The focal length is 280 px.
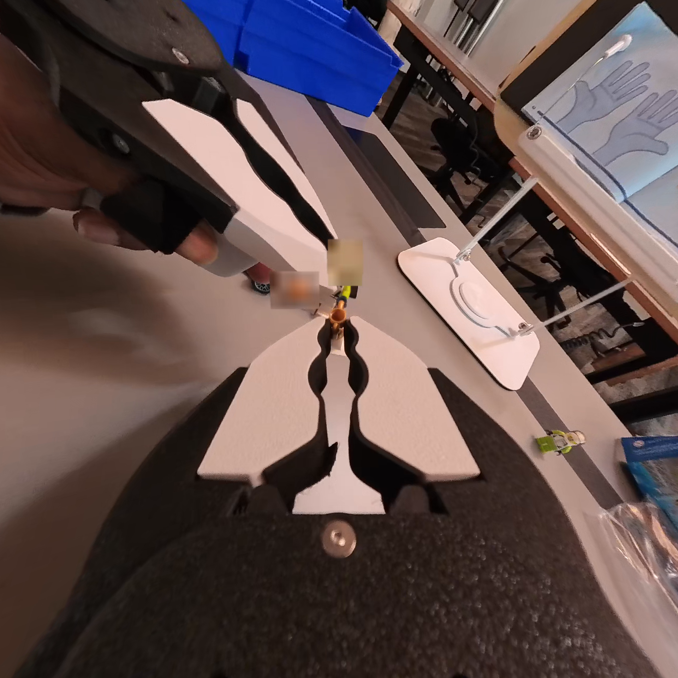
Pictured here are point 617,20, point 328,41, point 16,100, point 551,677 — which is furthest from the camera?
point 328,41

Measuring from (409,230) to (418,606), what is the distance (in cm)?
45.2

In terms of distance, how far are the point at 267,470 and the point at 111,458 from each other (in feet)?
0.466

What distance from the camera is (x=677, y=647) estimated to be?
248 millimetres

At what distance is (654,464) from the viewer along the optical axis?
0.343 meters

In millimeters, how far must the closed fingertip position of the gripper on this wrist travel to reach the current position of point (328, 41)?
550

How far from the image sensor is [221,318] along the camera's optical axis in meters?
0.223

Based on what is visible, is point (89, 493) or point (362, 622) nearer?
point (362, 622)

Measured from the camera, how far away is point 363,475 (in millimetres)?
76

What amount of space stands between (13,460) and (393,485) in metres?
0.184

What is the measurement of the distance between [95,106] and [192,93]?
5.5 centimetres

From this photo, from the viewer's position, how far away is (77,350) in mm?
170

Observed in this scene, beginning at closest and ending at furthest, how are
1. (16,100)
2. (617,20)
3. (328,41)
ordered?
1. (16,100)
2. (617,20)
3. (328,41)

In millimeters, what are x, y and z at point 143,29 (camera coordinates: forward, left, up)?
(97, 67, 106)

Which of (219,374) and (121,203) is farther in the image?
(219,374)

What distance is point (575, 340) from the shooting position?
1.336 meters

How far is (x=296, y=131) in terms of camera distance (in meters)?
0.429

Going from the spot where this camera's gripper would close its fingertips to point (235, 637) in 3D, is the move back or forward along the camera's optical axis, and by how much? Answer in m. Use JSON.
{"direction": "back", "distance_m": 0.105}

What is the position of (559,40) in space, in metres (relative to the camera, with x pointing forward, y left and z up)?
(0.276, -0.214, 0.290)

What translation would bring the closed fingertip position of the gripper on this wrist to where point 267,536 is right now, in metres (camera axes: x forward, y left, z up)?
(-0.095, 0.013, -0.043)

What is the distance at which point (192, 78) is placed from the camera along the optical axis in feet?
0.371

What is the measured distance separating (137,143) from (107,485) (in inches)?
6.25

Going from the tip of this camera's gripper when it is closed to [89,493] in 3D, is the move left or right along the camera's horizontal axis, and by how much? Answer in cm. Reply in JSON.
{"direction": "left", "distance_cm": 12.5}

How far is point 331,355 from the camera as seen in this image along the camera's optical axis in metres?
0.252

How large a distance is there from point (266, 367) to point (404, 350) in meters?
0.049

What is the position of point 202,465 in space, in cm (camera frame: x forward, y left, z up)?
(6.5, 3.1, -2.9)
